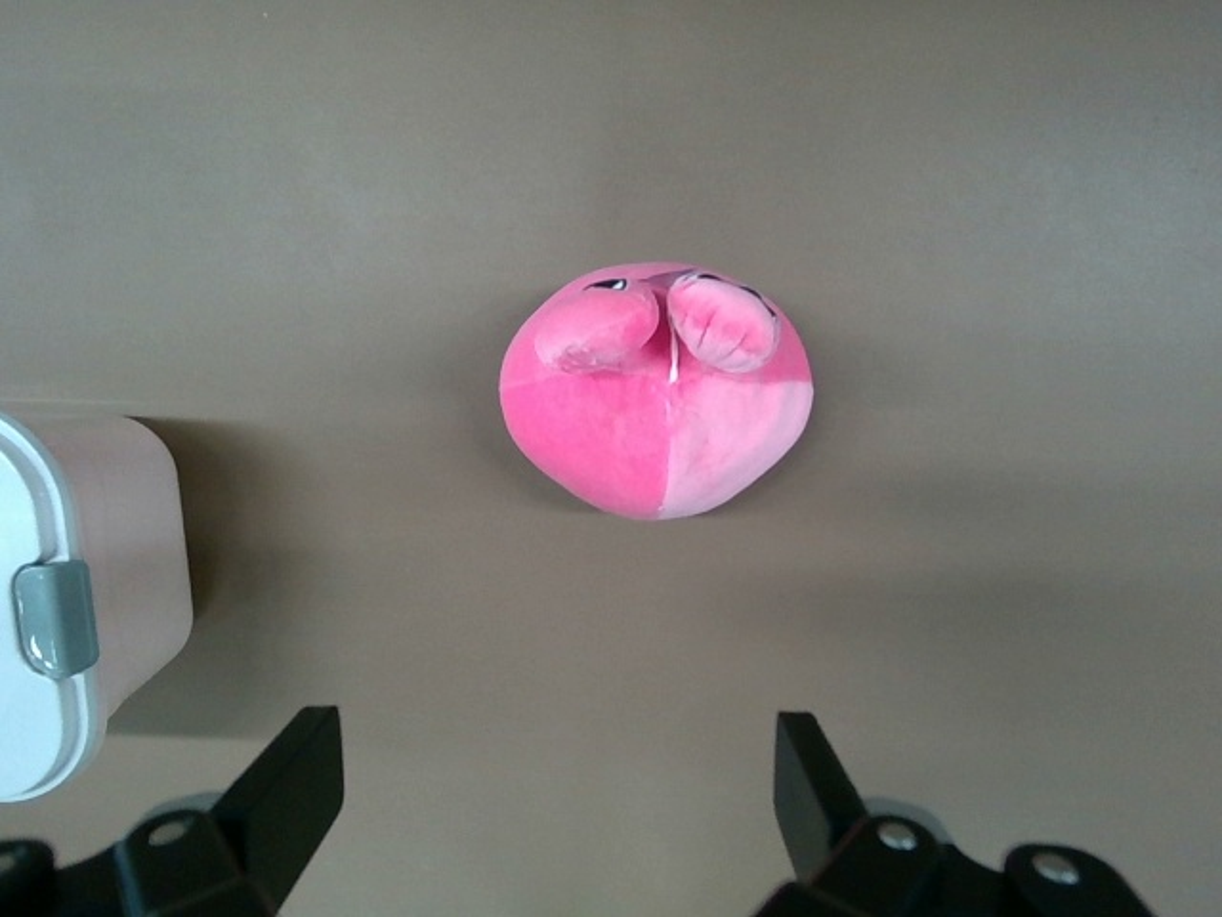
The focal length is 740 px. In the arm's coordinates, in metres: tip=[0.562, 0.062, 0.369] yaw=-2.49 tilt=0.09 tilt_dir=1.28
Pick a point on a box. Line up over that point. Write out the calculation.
Box: pixel (79, 614)
Going straight down, the gripper lands at: (624, 492)
Gap right in the picture ≈ -0.308 m
Gap up in the picture ≈ -0.064 m
Picture right, in the arm's axes = (cos(yaw), sin(yaw)) = (cos(-2.49), sin(-2.49)) = (-0.795, -0.606)
Picture up, in the arm's axes = (-sin(yaw), cos(yaw)) = (0.606, -0.795)
Move = gap right · picture right + gap up · picture up = -0.308 · (-0.795, -0.606) + (-0.064) · (0.606, -0.795) = (0.206, 0.238) m
Target = tip + move = (0.562, 0.062) + (0.206, 0.238) = (0.768, 0.300) m
Length of the move = √(0.206² + 0.238²) = 0.315 m
Already lined up (within 0.02 m)? 0.315 ≥ 0.02, so no
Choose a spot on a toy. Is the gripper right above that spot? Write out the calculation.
Toy: pixel (661, 388)
Going straight down, the gripper lands at: (624, 492)
Gap right in the picture ≈ 0.021 m
Gap up in the picture ≈ 0.059 m
Picture right, in the arm's axes = (cos(yaw), sin(yaw)) = (cos(-2.49), sin(-2.49)) = (-0.795, -0.606)
Picture up, in the arm's axes = (-sin(yaw), cos(yaw)) = (0.606, -0.795)
Move = gap right · picture right + gap up · picture up = 0.021 · (-0.795, -0.606) + 0.059 · (0.606, -0.795) = (0.019, -0.060) m
Target = tip + move = (0.562, 0.062) + (0.019, -0.060) = (0.581, 0.002) m
Length of the move = √(0.019² + (-0.060)²) = 0.063 m
Lined up (within 0.02 m)? 0.063 ≥ 0.02, so no
